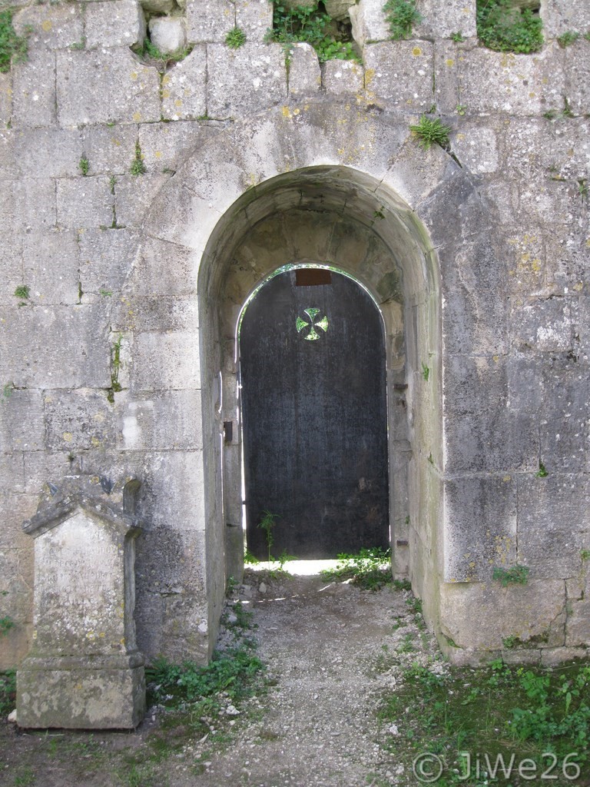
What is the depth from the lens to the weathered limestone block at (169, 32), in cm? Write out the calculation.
Edge pixels: (167, 16), (167, 54)
Physical size across the line of sight ≈ 24.5 cm
Size in pixels = 54 - 16 = 38 px
Focal length ≈ 670 px
Depth = focal length · physical size / size in pixels = 670 · 24.5 / 38 = 432.0 cm
